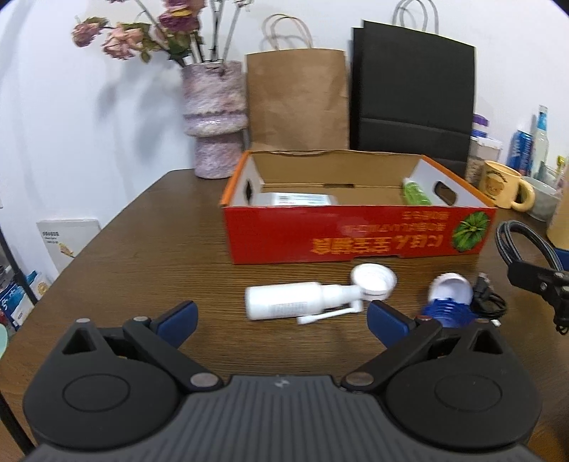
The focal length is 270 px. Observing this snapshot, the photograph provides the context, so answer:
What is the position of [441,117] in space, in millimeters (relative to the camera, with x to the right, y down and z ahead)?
(313, -236, 417)

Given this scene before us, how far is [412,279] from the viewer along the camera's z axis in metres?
0.256

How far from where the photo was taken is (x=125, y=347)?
0.079 metres

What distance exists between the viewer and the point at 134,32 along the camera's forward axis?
29.3cm

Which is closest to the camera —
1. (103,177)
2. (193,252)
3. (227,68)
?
(193,252)

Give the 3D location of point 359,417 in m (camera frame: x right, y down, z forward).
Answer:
(0.016, 0.038, 0.045)

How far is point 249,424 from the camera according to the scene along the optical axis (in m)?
0.044

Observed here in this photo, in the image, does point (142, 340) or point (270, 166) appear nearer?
point (142, 340)

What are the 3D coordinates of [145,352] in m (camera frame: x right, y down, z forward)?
(-0.044, 0.036, 0.070)

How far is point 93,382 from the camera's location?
1.84 inches

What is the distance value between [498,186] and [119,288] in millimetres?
657

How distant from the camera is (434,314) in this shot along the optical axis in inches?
7.40

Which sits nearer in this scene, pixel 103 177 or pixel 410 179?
pixel 410 179

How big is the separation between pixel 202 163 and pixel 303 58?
0.975ft

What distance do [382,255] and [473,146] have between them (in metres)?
0.403

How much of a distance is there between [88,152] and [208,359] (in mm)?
767

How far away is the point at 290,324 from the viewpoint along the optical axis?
8.43 inches

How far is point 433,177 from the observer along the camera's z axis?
1.295ft

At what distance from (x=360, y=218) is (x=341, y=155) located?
22.9cm

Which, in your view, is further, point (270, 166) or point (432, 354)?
point (270, 166)

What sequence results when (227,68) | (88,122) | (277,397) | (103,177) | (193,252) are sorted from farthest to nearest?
(103,177) > (88,122) > (227,68) > (193,252) > (277,397)

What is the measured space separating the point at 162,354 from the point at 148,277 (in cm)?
22.9

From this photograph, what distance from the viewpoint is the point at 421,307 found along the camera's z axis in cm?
22.1
